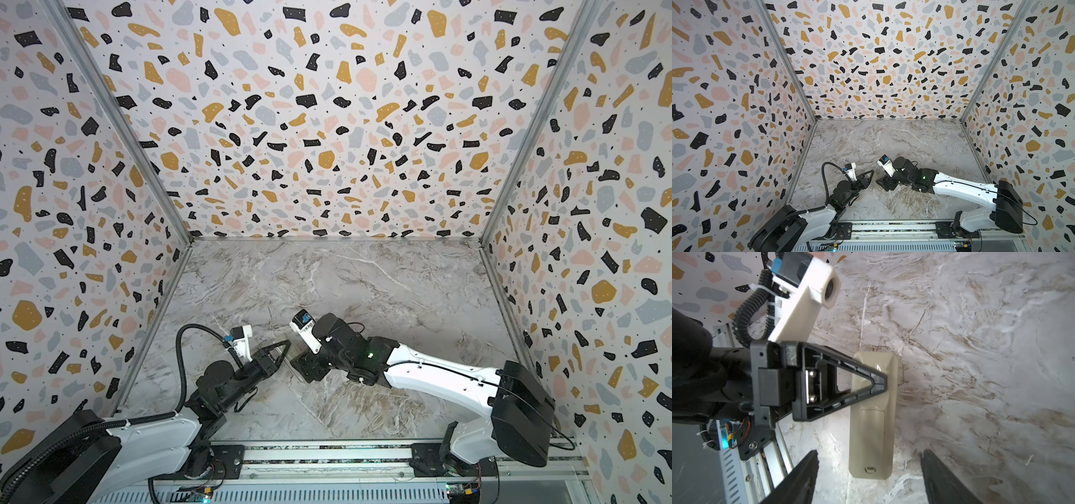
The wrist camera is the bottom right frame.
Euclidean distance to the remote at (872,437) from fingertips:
5.4 centimeters.
